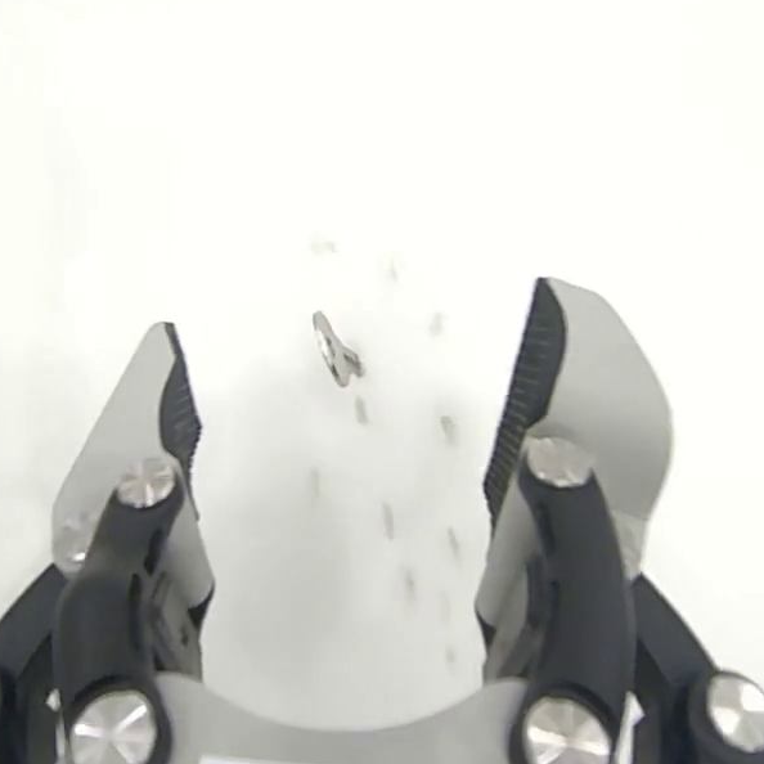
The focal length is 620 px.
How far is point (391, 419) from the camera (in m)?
0.17
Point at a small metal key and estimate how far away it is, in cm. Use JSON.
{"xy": [338, 345], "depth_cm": 17.7}
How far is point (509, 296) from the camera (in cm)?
18.3
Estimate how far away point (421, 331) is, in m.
0.18
